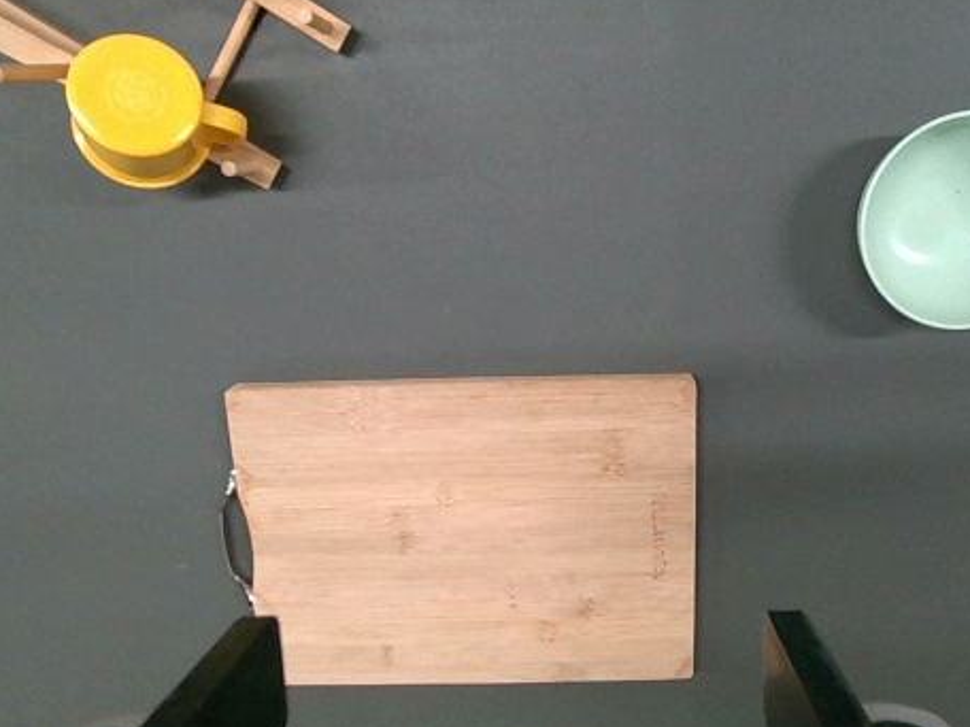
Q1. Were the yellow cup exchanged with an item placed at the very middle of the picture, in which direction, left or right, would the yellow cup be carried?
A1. right

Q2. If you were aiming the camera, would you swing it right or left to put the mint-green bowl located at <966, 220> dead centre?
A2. right

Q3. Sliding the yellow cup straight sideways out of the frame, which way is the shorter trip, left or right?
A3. left

